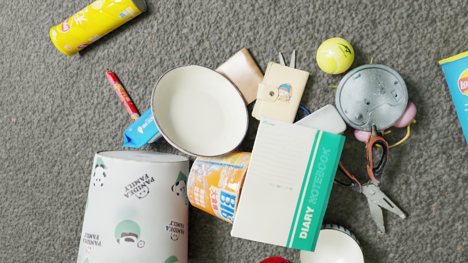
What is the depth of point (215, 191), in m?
0.60
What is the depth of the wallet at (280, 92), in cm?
64.8
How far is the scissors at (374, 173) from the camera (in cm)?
59.9
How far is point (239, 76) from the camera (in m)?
0.68
